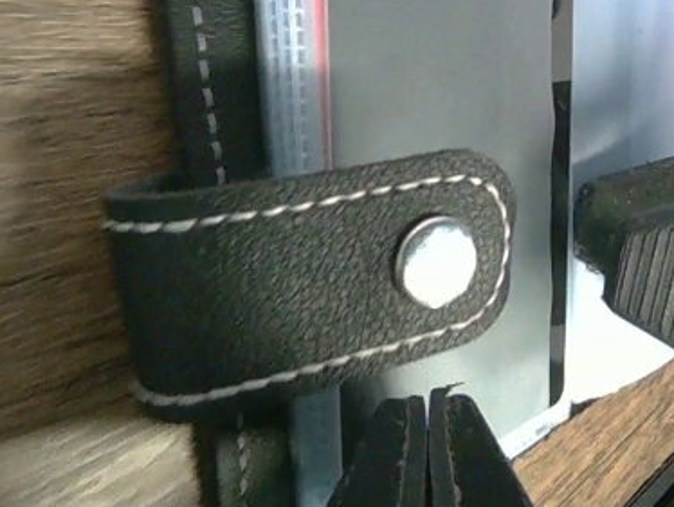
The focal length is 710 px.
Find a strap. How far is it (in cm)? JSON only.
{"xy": [262, 296], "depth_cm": 6.5}
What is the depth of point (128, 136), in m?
0.08
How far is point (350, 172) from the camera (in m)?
0.07
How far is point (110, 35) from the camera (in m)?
0.07
